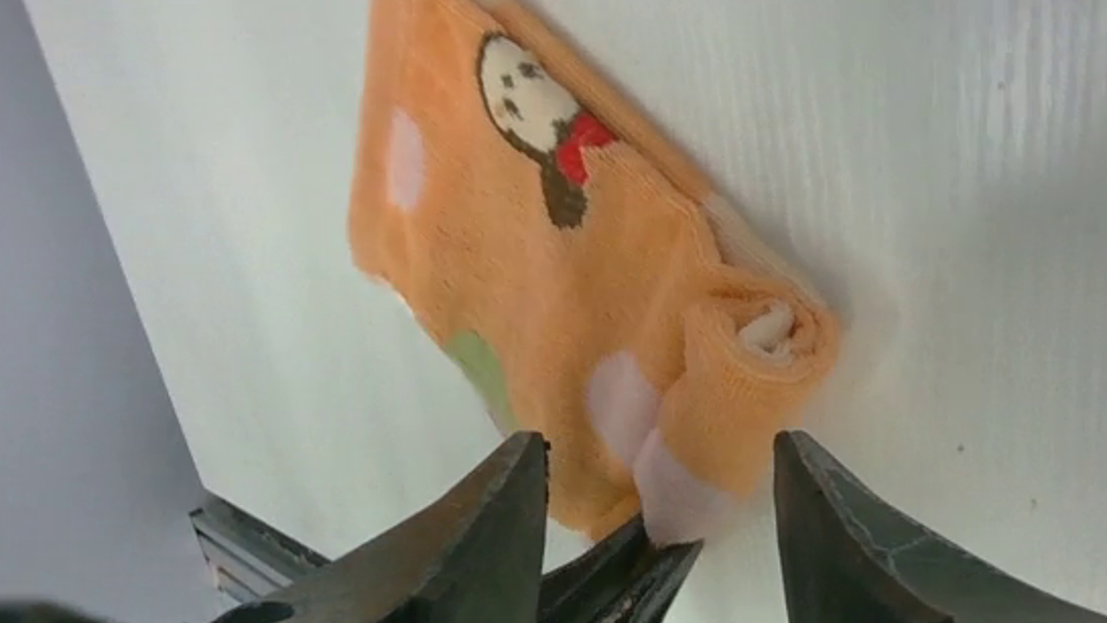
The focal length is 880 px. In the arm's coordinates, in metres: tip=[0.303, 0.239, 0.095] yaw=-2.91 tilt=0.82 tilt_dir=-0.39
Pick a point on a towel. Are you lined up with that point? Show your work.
Towel: at (638, 335)
Spot straight below the gripper: (907, 295)
Gap right in the image ≈ -0.077 m
Gap up in the image ≈ -0.029 m
Image right, in the arm's axes = (cos(yaw), sin(yaw)) = (cos(-2.91), sin(-2.91)) = (-0.973, -0.230)
Image up, in the arm's axes = (-sin(yaw), cos(yaw)) = (0.230, -0.973)
Move = gap right · image right + gap up · image up = -0.077 · (-0.973, -0.230) + (-0.029) · (0.230, -0.973) = (0.068, 0.046) m
New position = tip + move = (0.303, 0.239) + (0.068, 0.046) = (0.371, 0.285) m
Distance to move = √(0.068² + 0.046²) = 0.082 m
Lined up (within 0.02 m)? 0.082 ≥ 0.02, so no
